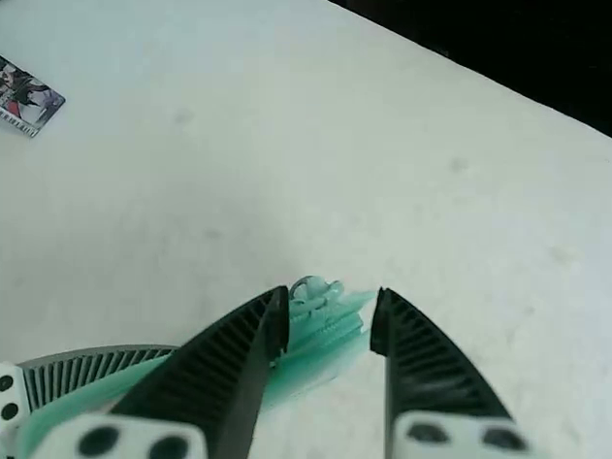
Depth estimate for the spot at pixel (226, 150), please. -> 0.391 metres
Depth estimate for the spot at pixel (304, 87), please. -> 0.413 metres
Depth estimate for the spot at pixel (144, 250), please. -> 0.361 metres
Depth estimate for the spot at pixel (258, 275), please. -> 0.355 metres
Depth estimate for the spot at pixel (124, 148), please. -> 0.390 metres
